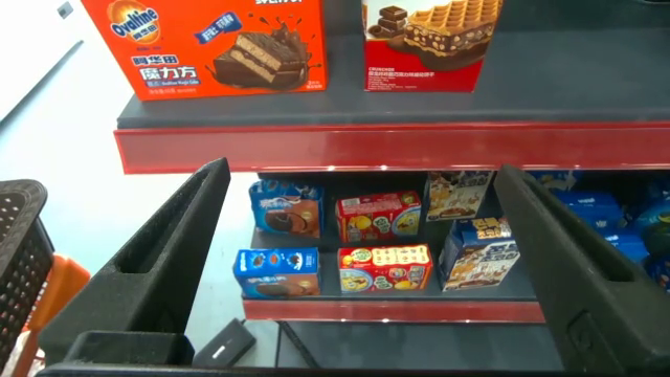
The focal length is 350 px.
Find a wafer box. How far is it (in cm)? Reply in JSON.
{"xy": [429, 36], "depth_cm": 26.1}
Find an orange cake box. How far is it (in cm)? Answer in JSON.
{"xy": [196, 48], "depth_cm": 27.3}
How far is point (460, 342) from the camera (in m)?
0.926
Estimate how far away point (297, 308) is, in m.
0.601
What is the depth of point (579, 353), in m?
0.085
